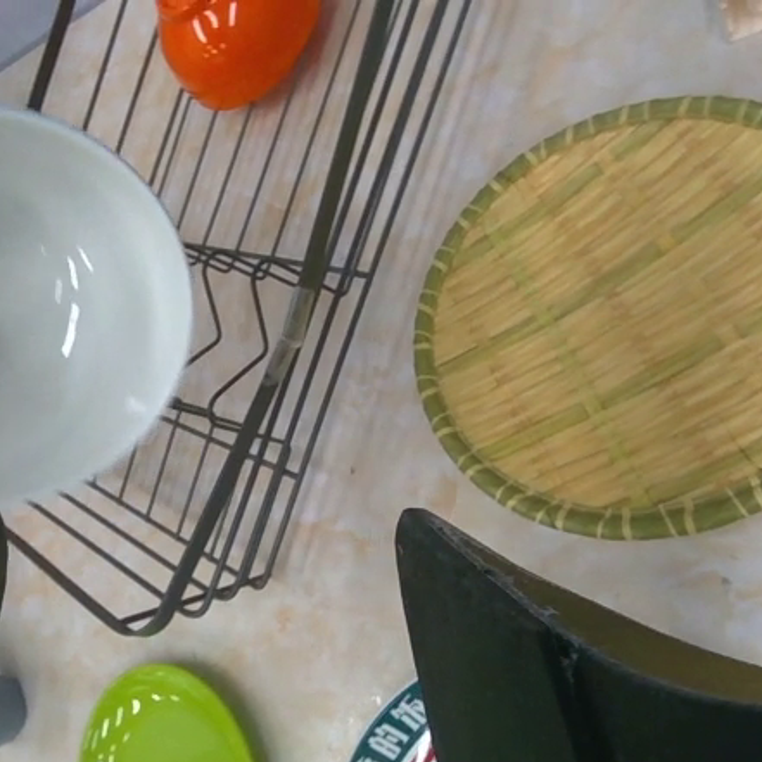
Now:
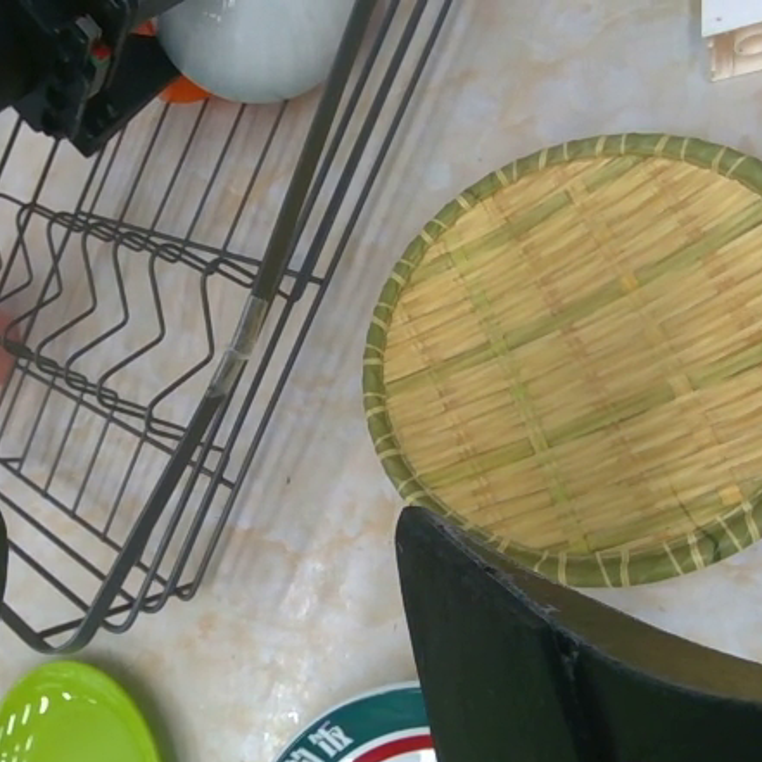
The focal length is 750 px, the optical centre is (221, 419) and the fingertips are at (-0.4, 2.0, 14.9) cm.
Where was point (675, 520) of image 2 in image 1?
[735, 465]
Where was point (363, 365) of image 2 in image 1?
[414, 351]
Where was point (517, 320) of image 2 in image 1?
[560, 292]
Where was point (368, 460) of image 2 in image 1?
[427, 442]
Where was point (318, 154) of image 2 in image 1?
[350, 151]
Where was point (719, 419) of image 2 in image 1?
out of view
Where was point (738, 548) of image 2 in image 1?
out of view
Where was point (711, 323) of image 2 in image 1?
[752, 271]
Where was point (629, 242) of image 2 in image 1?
[663, 204]
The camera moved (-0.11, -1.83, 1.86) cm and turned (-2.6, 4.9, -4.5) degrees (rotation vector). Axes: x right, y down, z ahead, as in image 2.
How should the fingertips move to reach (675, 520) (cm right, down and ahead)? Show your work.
Same point in image 1: (735, 465)
Lens distortion: small
Corrected for the turn = (735, 465) rotated by (2.6, -4.9, 4.5) degrees = (641, 465)
Shift in y = 465 - 520 = -55 px
Pixels from centre = 465 - 419 = 46 px
Depth = (focal length * move down - pixels from centre * move ahead) / shift = (750 * (-1.83) - 46 * 1.86) / (-55) = (-1372.5 - 85.56) / (-55) = -1458.06 / (-55) = 26.5 cm
Right of the camera: about 16.2 cm
Down from the camera: about 3.6 cm
From the fingertips = (right, down, depth) - fingertips = (16.2, 3.6, 26.5) - (-0.4, 2.0, 14.9) = (16.6, 1.6, 11.6) cm
Between the fingers? no
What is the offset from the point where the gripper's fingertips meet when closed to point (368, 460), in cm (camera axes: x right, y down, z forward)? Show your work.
Same point in image 1: (427, 442)
Lens distortion: small
Corrected for the turn = (427, 442) rotated by (2.6, -4.9, 4.5) degrees = (358, 421)
Shift in y = 421 - 460 = -39 px
Pixels from centre = 421 - 419 = 2 px
Depth = (focal length * move down - pixels from centre * move ahead) / shift = (750 * (-1.83) - 2 * 1.86) / (-39) = (-1372.5 - 3.72) / (-39) = -1376.22 / (-39) = 35.3 cm
Right of the camera = (x - centre x) * depth / focal length = (368 - 221) * 35.3 / 750 = 6.9 cm
Down from the camera = (y - centre y) * depth / focal length = (460 - 419) * 35.3 / 750 = 1.9 cm
From the fingertips = (right, down, depth) - fingertips = (6.9, 1.9, 35.3) - (-0.4, 2.0, 14.9) = (7.3, -0.1, 20.4) cm
Between the fingers? no
